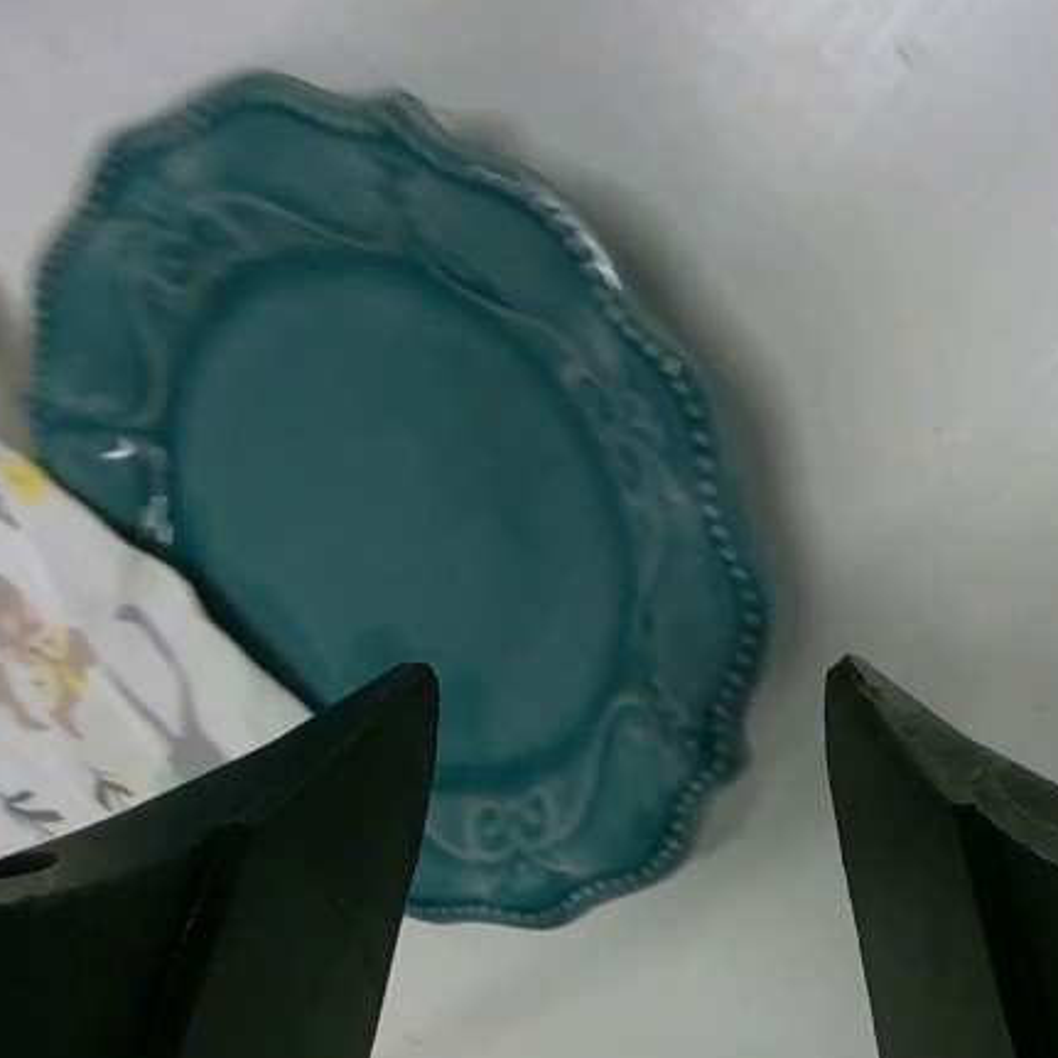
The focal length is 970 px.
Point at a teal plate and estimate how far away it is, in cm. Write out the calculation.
Position in the image: (349, 371)
Edge pixels: (136, 129), (699, 813)
Span in pixels = sqrt((699 - 136)^2 + (813 - 129)^2) = 886 px
Physical span ≈ 19.1 cm
Distance from the camera = focal length * physical span / span in pixels = 970 * 19.1 / 886 = 20.9 cm
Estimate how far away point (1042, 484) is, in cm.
17.6
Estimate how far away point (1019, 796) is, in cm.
9.0
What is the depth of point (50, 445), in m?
0.247
